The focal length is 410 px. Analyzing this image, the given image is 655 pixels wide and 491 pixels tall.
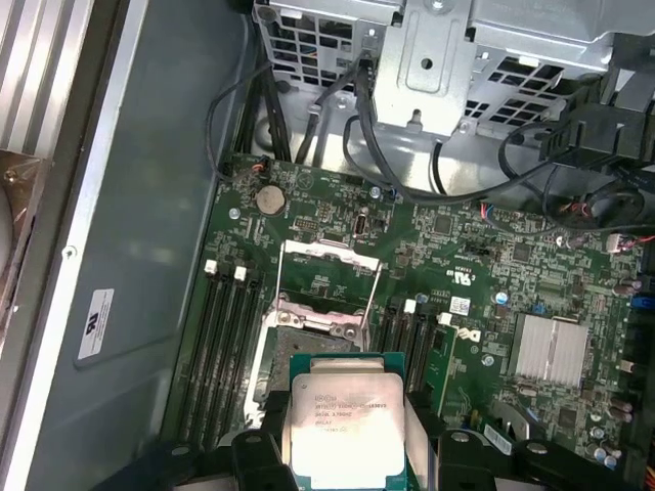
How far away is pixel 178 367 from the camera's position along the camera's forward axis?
28.1cm

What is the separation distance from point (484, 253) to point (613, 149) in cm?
9.6

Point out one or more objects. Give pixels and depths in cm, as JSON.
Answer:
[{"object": "cpu cover", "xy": [333, 252], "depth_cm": 28.6}]

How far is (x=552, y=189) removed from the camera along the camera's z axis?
11.17 inches

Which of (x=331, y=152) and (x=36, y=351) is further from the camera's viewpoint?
(x=331, y=152)

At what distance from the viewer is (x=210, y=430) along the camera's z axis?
0.911 ft

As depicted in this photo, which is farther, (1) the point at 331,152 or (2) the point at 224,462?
(1) the point at 331,152

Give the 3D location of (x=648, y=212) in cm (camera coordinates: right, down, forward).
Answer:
(22.3, -2.6, 27.7)

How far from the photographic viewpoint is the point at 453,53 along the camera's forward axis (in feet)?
0.691

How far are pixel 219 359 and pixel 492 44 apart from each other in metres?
0.255

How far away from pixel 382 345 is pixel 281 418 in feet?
0.514

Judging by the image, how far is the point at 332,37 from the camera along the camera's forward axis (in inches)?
9.32

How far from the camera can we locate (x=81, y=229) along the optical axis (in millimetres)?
140

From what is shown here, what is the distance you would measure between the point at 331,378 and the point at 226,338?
14.1 cm

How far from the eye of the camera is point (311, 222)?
288 mm

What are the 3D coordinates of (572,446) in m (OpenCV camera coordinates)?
(0.170, 0.135, 0.275)

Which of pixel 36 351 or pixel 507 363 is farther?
pixel 507 363

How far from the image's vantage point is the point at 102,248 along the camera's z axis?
16.7 cm
